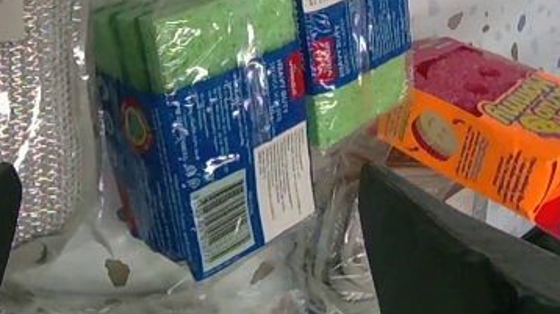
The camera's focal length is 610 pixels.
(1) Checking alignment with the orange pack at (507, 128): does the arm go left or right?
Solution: That's right.
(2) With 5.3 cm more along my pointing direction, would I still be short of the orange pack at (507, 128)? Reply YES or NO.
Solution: YES
